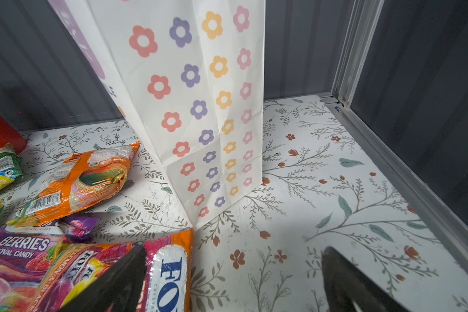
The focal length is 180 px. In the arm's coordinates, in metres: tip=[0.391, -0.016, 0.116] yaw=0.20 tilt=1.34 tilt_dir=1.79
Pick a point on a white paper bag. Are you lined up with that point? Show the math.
White paper bag: at (175, 56)
Going straight down, the gripper lands at: (242, 308)
Gap right in the picture ≈ -0.030 m
Gap up in the picture ≈ 0.089 m
Picture right, in the arm's axes = (cos(yaw), sin(yaw)) = (cos(0.20), sin(0.20)) = (0.980, 0.199)
Picture up, in the arm's axes = (-sin(yaw), cos(yaw)) = (-0.199, 0.980)
Move = gap right * picture right + gap up * picture up = -0.030 * (0.980, 0.199) + 0.089 * (-0.199, 0.980) = (-0.047, 0.081) m
Goal = tip + move = (0.391, -0.016) + (-0.047, 0.081) = (0.344, 0.065) m
Distance to move = sqrt((-0.047)^2 + 0.081^2) = 0.094 m
Lined up (within 0.02 m)? 0.094 >= 0.02, so no
